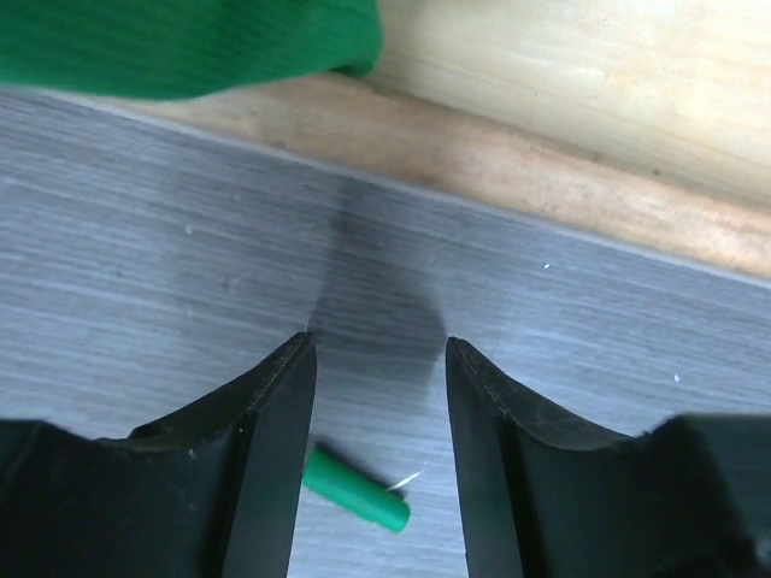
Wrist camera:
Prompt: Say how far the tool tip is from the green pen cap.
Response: around 50 mm

